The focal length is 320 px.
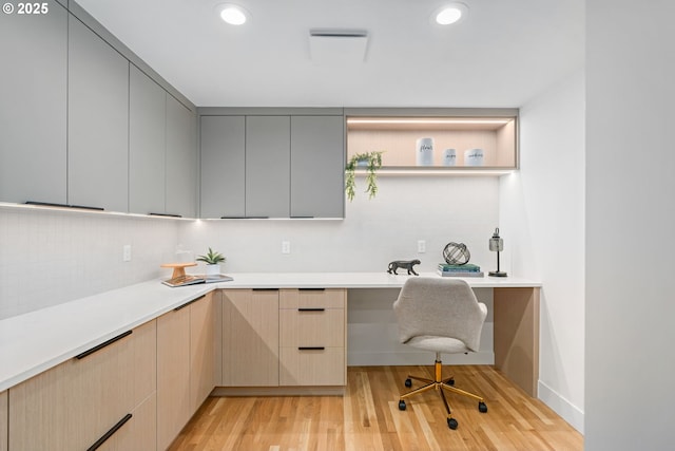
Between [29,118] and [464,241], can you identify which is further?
[464,241]

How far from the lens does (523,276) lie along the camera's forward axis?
268 cm

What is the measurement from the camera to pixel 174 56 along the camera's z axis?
197 centimetres

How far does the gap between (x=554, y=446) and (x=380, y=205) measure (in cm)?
213

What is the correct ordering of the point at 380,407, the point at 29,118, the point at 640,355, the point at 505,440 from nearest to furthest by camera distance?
the point at 640,355
the point at 29,118
the point at 505,440
the point at 380,407

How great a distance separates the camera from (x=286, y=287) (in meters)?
2.39

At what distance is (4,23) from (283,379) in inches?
94.9

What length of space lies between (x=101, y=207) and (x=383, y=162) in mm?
2261

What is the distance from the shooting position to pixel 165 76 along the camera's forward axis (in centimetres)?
224

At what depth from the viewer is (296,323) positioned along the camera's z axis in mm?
2389

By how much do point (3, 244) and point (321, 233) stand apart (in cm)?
213

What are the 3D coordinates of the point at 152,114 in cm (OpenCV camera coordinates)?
(-127, -76, 217)

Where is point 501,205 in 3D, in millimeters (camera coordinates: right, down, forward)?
(1602, -196, 3082)

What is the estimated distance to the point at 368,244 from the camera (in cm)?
310

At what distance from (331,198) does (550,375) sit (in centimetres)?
214

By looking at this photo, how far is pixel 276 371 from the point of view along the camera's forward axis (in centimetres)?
238

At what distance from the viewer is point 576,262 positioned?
80.7 inches

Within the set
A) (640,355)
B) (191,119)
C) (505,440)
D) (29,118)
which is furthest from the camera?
(191,119)

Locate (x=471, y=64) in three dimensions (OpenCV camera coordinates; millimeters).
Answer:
(876, -1044, 2055)

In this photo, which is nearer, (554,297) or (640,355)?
(640,355)

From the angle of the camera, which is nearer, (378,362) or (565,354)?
(565,354)

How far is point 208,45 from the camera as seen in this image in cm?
185

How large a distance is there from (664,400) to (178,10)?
229cm
